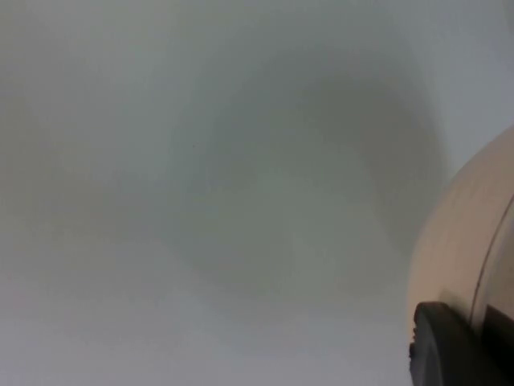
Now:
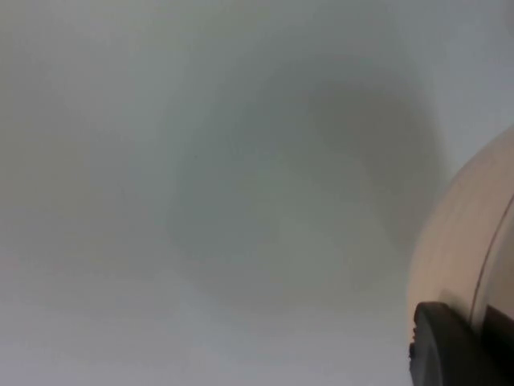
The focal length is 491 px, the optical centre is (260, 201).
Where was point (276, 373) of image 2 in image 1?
[275, 363]
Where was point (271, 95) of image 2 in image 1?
[270, 84]
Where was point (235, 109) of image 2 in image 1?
[233, 98]
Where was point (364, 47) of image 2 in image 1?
[363, 35]
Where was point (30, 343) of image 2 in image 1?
[27, 334]
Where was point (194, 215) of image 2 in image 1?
[192, 205]
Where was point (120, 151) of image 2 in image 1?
[117, 141]
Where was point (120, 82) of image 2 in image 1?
[116, 71]
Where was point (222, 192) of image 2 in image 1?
[221, 182]
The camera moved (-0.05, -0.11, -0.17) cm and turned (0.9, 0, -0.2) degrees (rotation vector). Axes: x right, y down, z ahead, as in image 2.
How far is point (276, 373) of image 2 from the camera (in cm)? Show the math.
In image 1: (275, 363)
Lens distortion: small
Without the rotation = (275, 363) rotated by (-0.9, 0, 0.2) degrees = (274, 372)
Disparity in x = 274 - 276 = -2 px, too small to triangulate
Estimated depth ≈ 24.4 cm
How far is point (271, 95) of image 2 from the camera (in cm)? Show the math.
In image 1: (270, 84)
Lens distortion: small
Without the rotation = (270, 84) rotated by (-0.9, 0, 0.2) degrees = (270, 92)
Disparity in y = 92 - 95 = -3 px, too small to triangulate
Estimated depth ≈ 23.9 cm
